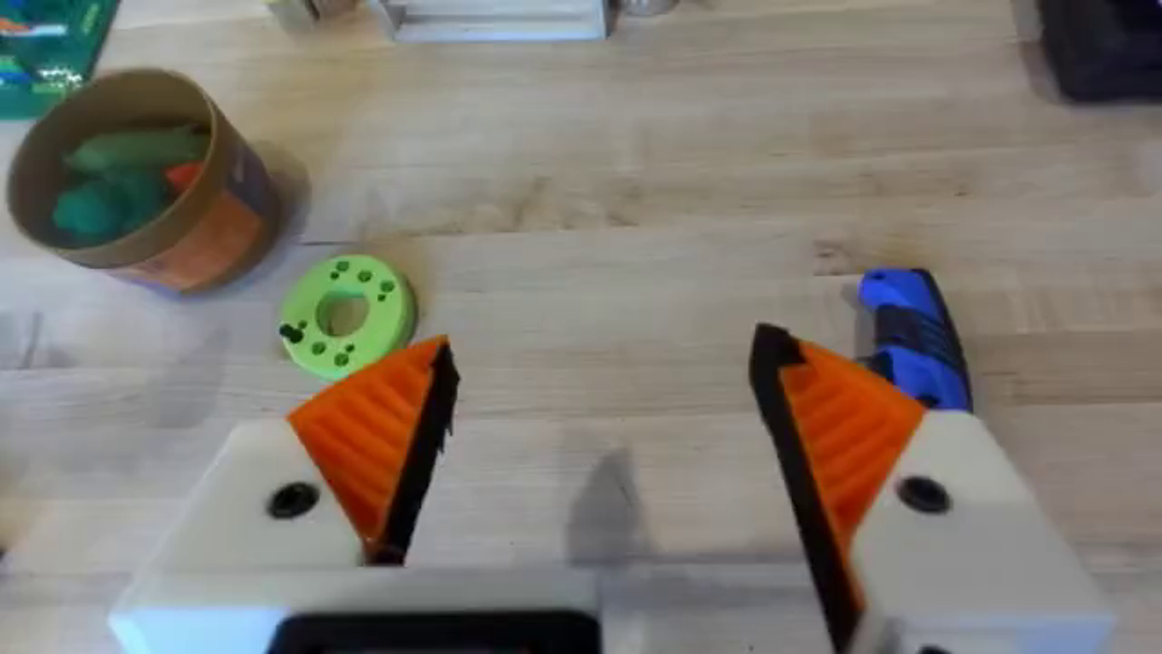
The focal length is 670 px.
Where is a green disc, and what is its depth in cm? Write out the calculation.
Pixel: (349, 280)
Opposite edges: (284, 344), (405, 283)
Span in the image = √((405 - 284)² + (344 - 283)²) = 136 px
Actual span ≈ 9.1 cm
Distance from the camera = focal length × actual span / span in the image = 670 × 9.1 / 136 = 44.8 cm
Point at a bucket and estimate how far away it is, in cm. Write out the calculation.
Pixel: (204, 242)
Opposite edges: (66, 257), (229, 124)
Span in the image = √((229 - 66)² + (257 - 124)²) = 210 px
Actual span ≈ 12.4 cm
Distance from the camera = focal length × actual span / span in the image = 670 × 12.4 / 210 = 39.6 cm
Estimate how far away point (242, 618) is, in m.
0.097
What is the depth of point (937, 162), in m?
0.472
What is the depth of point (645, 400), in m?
0.431
